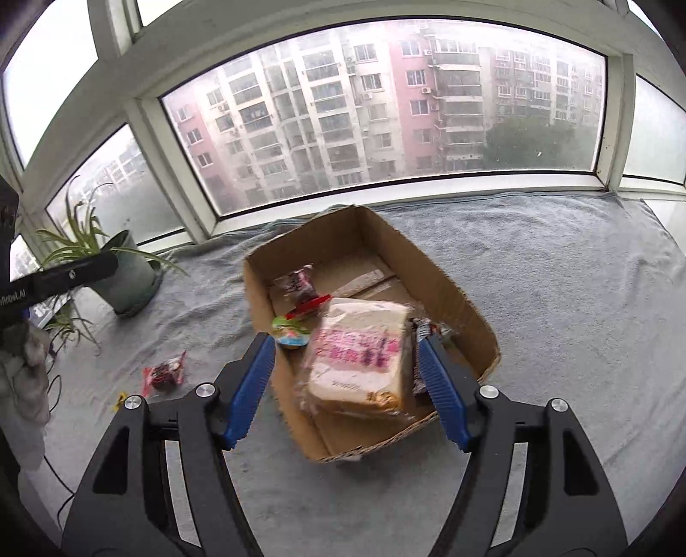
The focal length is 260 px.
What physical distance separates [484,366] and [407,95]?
370 mm

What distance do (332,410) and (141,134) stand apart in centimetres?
47.4

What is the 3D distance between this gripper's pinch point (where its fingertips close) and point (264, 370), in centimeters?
4.7

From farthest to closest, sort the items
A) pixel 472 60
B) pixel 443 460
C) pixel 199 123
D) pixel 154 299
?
1. pixel 154 299
2. pixel 199 123
3. pixel 472 60
4. pixel 443 460

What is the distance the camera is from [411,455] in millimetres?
176

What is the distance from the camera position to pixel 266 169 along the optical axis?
420mm

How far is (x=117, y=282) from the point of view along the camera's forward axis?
339 millimetres

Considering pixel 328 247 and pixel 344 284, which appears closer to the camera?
pixel 344 284

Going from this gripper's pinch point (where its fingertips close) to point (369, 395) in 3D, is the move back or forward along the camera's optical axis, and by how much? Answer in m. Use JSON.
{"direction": "forward", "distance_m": 0.053}

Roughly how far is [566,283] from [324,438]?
0.326 metres

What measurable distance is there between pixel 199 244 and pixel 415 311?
420 mm

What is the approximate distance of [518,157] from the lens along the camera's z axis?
0.373 metres

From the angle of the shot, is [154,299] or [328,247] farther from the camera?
[154,299]

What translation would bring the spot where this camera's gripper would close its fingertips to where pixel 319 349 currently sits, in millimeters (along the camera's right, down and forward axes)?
(-22, 31, 89)

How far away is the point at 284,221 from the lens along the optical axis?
43.4 centimetres

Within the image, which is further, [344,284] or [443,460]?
[344,284]

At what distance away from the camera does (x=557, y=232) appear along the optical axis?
302 millimetres

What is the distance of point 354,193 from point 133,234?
1.867 feet

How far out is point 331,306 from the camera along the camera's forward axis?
25.5 centimetres

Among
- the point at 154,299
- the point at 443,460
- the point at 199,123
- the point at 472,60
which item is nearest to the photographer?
the point at 443,460

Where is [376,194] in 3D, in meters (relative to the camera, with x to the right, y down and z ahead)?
(0.054, -0.126, 0.427)

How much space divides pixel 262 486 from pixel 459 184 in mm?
494

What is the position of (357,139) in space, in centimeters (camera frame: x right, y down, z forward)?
(2.1, -20.9, 38.3)

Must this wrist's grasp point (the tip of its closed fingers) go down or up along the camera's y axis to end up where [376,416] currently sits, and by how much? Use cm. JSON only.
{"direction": "down", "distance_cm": 7.5}

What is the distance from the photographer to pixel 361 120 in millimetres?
360

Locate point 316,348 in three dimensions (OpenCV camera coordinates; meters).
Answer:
(-0.024, 0.067, 0.220)

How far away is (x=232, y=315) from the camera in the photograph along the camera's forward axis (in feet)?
1.086
